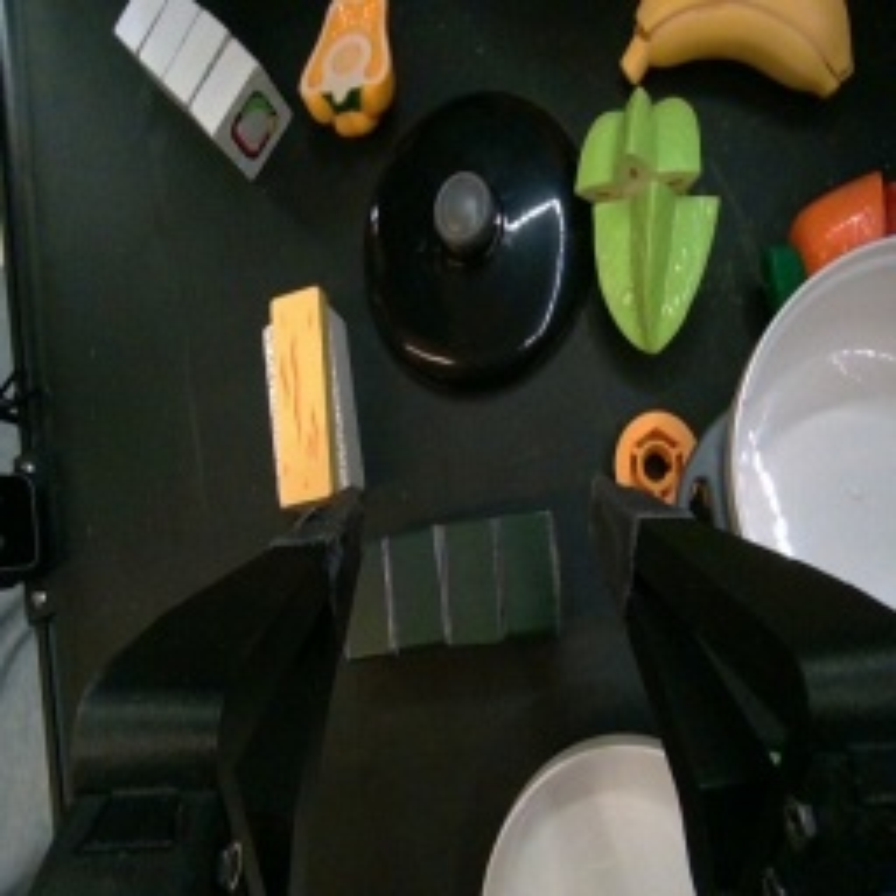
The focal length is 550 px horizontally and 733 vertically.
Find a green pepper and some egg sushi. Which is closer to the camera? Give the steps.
Green pepper: pixel (649, 218), depth ≈ 22.1 cm
Egg sushi: pixel (309, 386), depth ≈ 26.2 cm
Compare the depths: 22.1 < 26.2
Closer: green pepper
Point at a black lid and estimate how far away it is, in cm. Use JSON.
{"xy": [481, 236], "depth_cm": 25.3}
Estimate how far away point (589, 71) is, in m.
0.280
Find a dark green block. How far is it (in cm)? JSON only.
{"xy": [456, 582], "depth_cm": 22.6}
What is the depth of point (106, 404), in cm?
33.7
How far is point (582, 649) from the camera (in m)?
0.245
